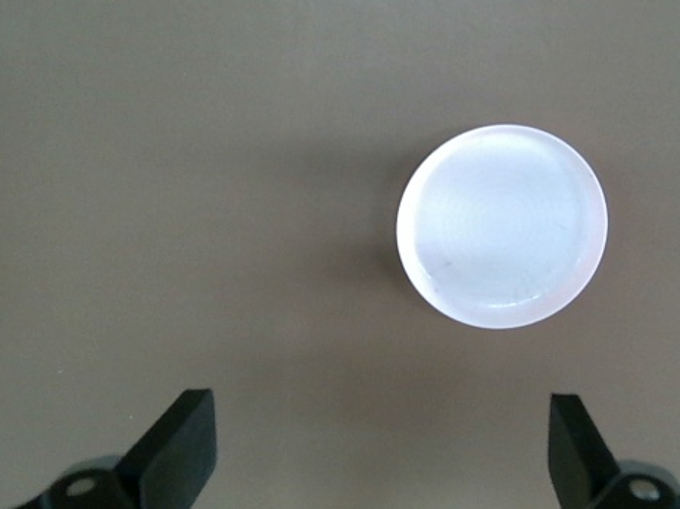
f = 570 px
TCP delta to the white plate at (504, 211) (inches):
right 3.3, up 0.4 and forward 13.4
